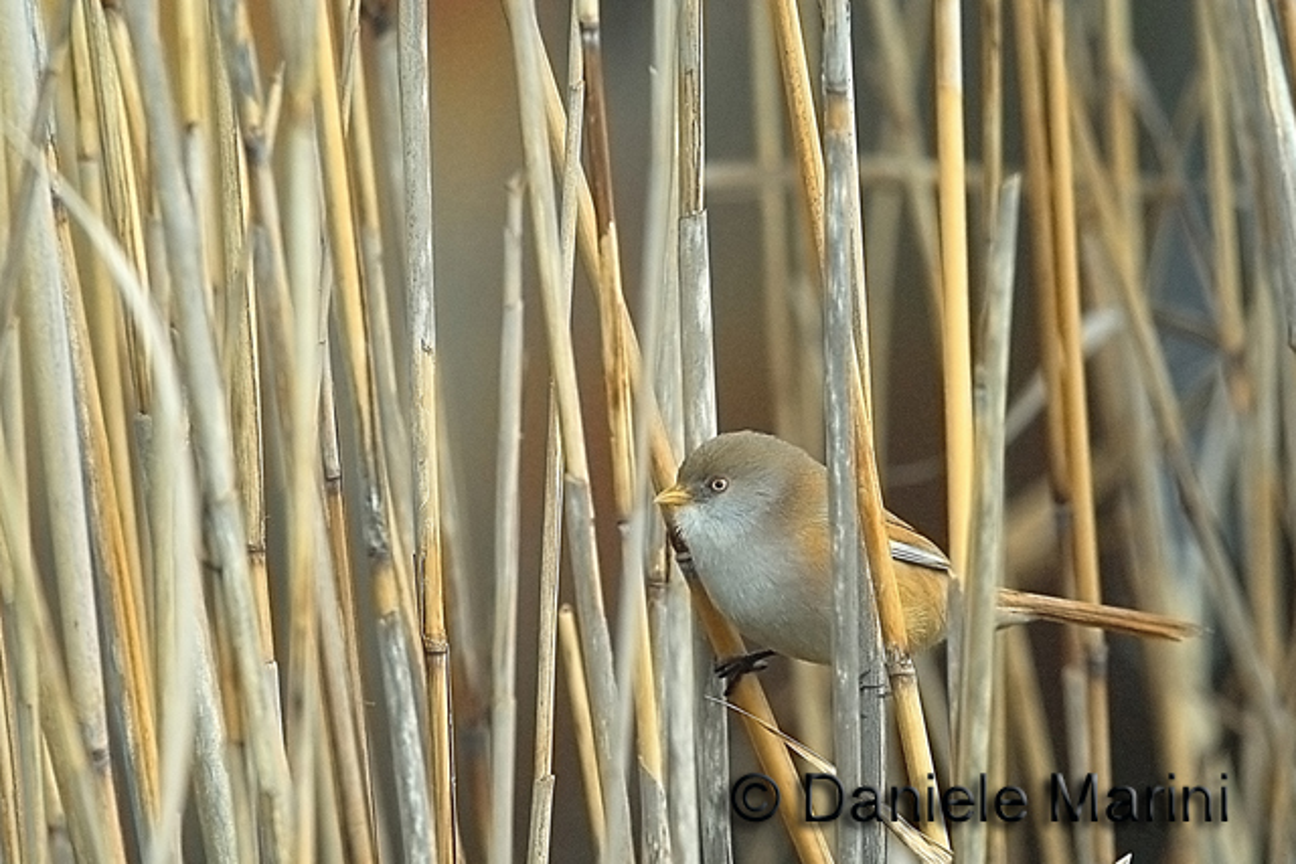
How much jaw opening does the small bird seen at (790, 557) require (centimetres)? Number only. 4.9
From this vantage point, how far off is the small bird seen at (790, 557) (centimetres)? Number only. 64.2
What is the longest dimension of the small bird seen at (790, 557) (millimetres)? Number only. 145
